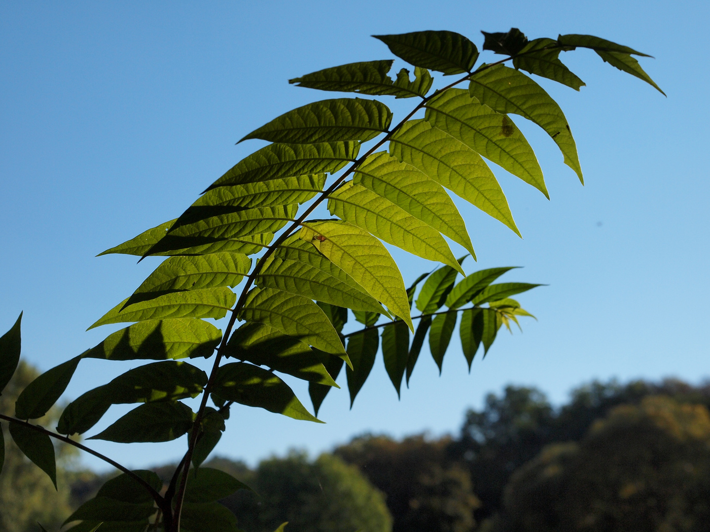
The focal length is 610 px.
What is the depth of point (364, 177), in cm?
37.7
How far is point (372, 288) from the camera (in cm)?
38.5
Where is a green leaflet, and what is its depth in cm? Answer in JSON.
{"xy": [197, 249], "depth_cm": 37.7}
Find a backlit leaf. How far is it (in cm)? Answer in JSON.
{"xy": [289, 162], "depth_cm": 35.5}
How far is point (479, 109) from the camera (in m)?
0.349
